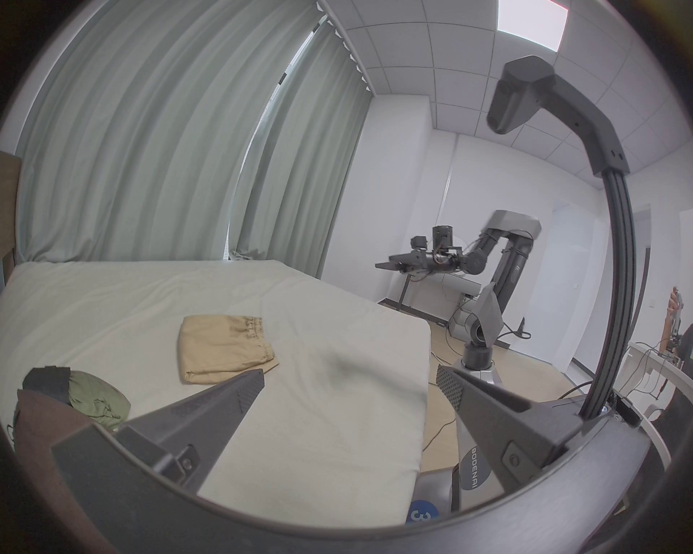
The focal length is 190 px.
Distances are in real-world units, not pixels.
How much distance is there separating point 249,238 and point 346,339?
3.903 ft

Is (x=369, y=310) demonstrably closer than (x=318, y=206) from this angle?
Yes

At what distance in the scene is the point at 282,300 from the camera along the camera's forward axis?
89.5 cm

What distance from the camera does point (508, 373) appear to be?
1.56m

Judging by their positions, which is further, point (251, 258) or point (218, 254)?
point (251, 258)

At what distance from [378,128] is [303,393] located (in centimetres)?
282.9

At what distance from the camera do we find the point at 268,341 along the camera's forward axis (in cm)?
54.8

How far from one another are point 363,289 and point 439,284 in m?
1.12

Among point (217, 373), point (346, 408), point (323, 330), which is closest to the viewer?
point (217, 373)

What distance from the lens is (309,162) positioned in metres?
1.64

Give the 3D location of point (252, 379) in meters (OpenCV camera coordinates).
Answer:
(-0.047, 0.051, 0.081)

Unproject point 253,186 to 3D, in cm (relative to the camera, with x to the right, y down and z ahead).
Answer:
(-72.4, -70.4, 127.6)

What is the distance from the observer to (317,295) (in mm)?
1136

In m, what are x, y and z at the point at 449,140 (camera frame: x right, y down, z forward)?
(1.625, -2.152, 2.307)

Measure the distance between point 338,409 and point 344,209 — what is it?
7.405ft

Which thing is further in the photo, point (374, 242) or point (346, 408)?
point (374, 242)

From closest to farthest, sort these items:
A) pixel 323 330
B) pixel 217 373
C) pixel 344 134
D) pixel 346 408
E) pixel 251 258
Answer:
1. pixel 217 373
2. pixel 346 408
3. pixel 323 330
4. pixel 251 258
5. pixel 344 134

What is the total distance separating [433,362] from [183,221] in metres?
2.24

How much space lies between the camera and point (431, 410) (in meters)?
1.02

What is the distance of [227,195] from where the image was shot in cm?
110.1

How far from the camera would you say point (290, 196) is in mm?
1625

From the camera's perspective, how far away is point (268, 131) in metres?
1.12

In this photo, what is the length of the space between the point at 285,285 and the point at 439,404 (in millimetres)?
1334
